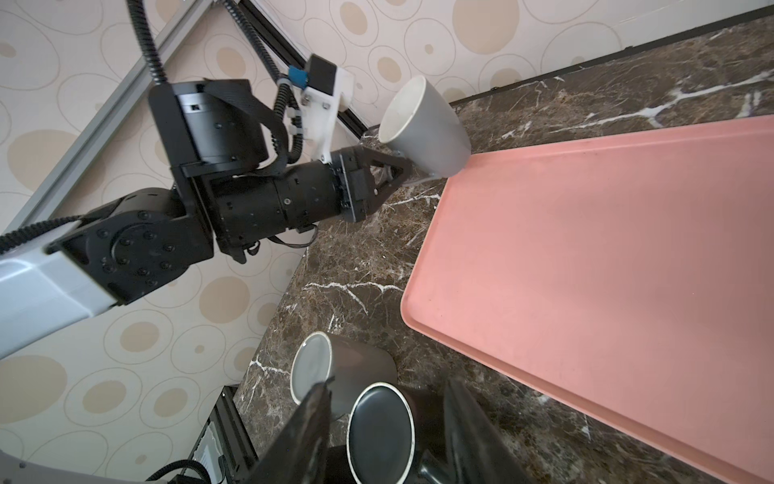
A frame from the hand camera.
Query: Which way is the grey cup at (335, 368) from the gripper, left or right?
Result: Left, as far as I can tell.
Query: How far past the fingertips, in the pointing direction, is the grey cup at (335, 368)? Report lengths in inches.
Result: Roughly 5.5 in ahead of the tips.
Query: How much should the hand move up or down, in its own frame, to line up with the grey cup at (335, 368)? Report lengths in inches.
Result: It's 6.3 in down in the gripper's frame.
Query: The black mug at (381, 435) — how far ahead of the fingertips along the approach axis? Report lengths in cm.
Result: 7.3 cm or so.
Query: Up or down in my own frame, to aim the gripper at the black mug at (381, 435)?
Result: It's down.
